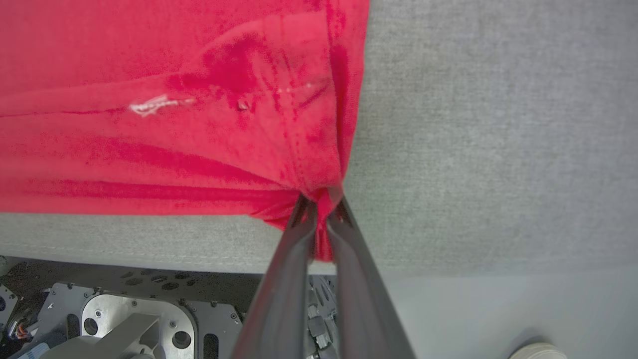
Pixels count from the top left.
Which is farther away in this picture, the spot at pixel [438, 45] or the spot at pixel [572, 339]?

the spot at pixel [572, 339]

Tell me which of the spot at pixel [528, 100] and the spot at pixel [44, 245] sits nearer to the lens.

the spot at pixel [528, 100]

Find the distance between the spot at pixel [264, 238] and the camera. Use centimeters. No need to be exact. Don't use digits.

thirteen centimetres

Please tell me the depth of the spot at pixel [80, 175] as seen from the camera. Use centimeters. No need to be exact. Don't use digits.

twelve centimetres

